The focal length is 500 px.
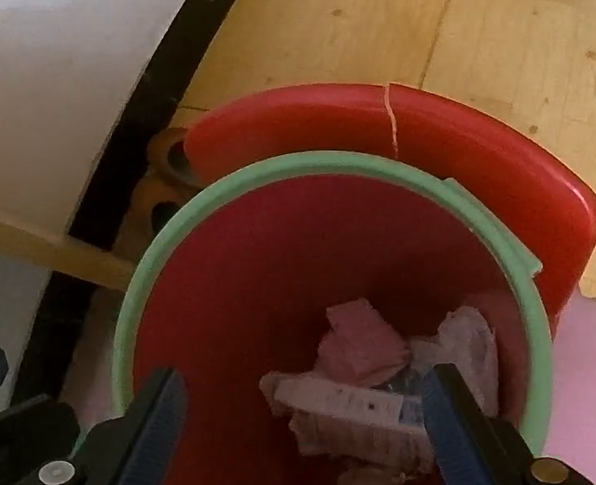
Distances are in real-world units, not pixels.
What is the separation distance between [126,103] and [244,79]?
232 millimetres

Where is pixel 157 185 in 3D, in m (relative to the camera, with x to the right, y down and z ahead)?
(-0.249, -0.100, 0.858)

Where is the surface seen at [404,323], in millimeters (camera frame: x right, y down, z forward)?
(91, 69, 418)

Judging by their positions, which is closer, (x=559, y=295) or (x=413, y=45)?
(x=559, y=295)

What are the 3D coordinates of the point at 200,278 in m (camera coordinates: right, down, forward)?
(-0.061, 0.022, 0.308)

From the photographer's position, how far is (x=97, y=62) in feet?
2.570

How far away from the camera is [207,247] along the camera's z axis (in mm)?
299

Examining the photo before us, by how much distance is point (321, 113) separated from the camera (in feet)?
0.921

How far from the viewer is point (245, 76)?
0.928 m

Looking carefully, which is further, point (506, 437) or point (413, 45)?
point (413, 45)

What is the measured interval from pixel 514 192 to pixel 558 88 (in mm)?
580

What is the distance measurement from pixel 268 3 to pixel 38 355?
83.5cm

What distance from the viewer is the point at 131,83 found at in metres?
0.862

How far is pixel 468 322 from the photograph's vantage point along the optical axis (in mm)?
317

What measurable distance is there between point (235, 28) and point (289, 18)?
123mm

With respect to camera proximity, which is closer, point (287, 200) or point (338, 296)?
point (287, 200)

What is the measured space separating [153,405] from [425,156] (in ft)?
0.737

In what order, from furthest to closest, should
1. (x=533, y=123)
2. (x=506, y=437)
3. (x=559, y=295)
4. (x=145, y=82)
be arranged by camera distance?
(x=145, y=82) → (x=533, y=123) → (x=559, y=295) → (x=506, y=437)

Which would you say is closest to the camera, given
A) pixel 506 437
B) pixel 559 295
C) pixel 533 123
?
pixel 506 437

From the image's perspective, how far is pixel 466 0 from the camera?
81.0 cm

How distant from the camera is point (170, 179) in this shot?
864 millimetres

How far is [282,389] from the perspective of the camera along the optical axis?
0.375 metres

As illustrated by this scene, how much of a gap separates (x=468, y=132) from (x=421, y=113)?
0.027 metres
